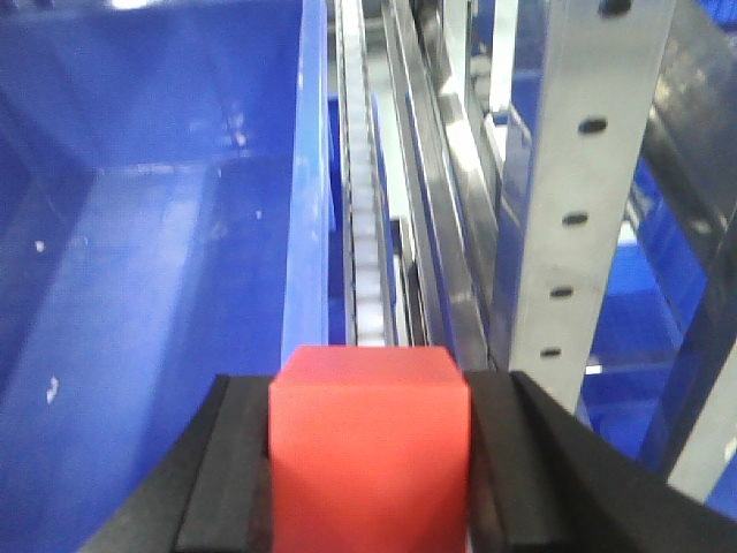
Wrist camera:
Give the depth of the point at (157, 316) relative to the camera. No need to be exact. approximately 48 centimeters
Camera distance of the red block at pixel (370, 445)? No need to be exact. approximately 9 centimeters
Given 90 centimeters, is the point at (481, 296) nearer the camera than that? yes
